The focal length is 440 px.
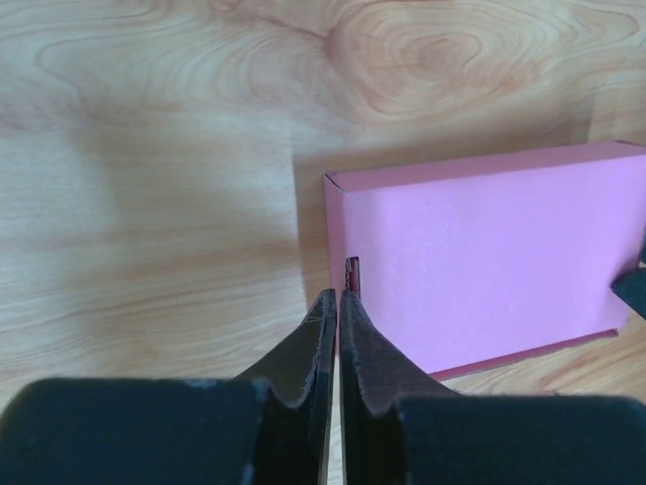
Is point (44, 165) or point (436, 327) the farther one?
point (436, 327)

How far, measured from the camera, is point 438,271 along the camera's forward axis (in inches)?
5.94

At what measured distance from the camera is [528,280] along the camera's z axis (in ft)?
0.531

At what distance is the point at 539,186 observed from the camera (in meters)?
0.148

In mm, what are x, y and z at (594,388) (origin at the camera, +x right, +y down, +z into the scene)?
(181, 97, 280)

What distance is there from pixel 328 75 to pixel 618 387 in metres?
0.297

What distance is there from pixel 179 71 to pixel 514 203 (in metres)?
0.115

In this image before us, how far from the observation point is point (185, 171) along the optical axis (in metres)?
0.138

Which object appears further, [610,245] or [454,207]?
[610,245]

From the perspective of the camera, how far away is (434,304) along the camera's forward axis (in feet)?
0.510

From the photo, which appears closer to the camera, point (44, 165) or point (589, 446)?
point (589, 446)

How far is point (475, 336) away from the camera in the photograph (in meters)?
0.165

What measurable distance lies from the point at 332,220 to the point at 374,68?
54 millimetres

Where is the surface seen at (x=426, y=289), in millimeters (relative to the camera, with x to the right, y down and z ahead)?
(37, 17, 152)

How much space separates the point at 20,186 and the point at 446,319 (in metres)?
0.141

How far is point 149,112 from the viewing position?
5.07 inches

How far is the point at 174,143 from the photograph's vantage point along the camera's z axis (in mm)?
134

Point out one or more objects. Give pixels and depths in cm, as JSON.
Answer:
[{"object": "box", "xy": [495, 258], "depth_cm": 15.4}]
